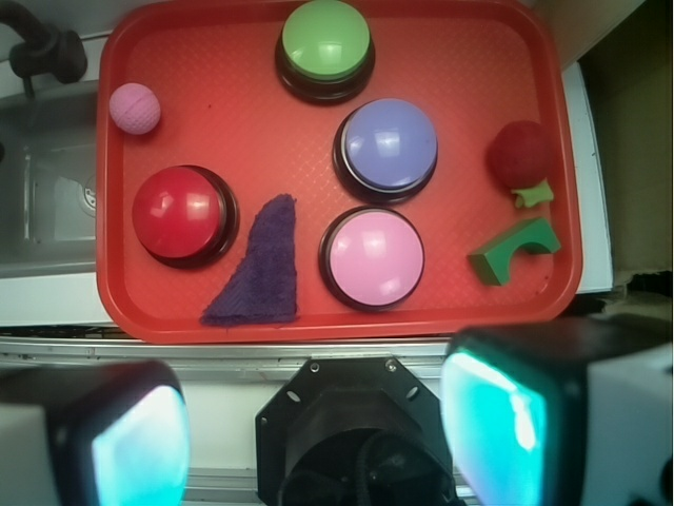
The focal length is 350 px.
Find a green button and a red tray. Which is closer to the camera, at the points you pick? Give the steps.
Green button: pixel (326, 34), depth ≈ 27.3 cm
Red tray: pixel (474, 62), depth ≈ 30.6 cm
Comparison: 27.3 < 30.6
Answer: green button
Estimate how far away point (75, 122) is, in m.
0.30
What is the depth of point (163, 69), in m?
0.30
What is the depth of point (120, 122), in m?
0.28
